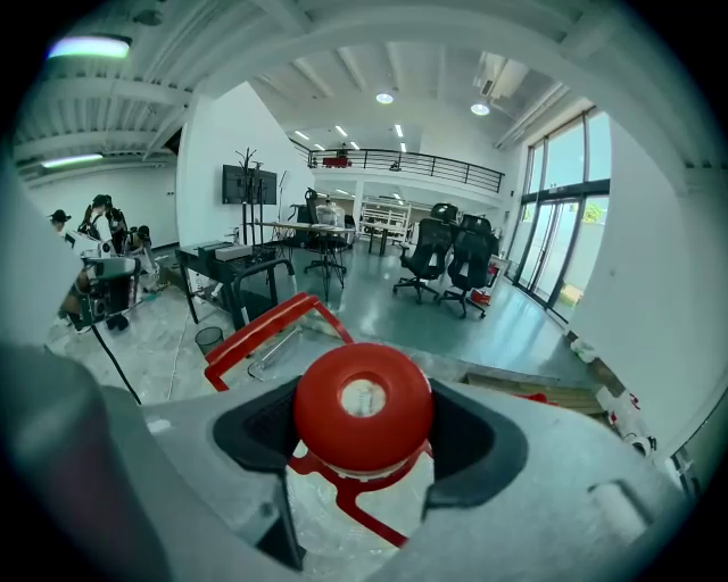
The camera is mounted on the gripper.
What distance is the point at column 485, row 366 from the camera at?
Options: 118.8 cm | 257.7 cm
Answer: 118.8 cm
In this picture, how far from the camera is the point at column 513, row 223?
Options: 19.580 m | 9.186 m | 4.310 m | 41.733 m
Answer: 4.310 m
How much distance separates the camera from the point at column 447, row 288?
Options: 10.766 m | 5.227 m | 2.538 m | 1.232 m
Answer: 2.538 m
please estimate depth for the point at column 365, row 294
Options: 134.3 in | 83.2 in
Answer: 83.2 in
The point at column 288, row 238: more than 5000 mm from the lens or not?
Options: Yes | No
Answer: No
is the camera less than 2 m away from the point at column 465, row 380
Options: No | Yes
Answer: Yes
